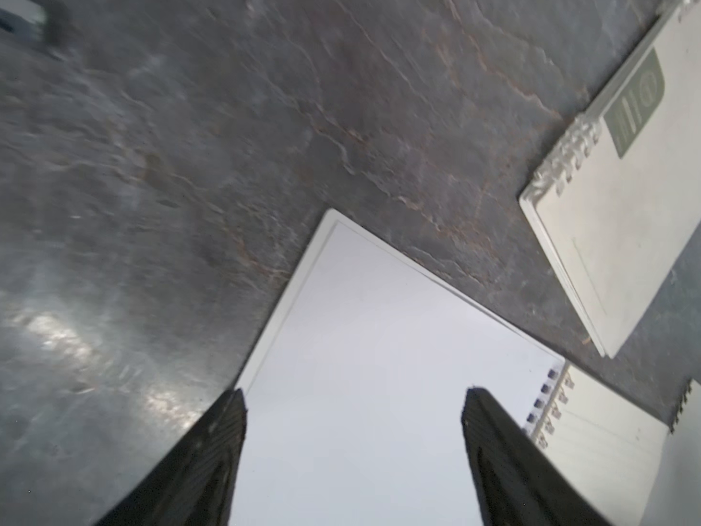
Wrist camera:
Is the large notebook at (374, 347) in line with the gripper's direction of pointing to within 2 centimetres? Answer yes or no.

No

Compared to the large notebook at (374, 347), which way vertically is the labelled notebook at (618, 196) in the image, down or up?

Up

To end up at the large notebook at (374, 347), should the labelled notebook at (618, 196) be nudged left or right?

Left

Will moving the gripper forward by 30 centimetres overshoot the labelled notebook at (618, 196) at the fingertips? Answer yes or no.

Yes

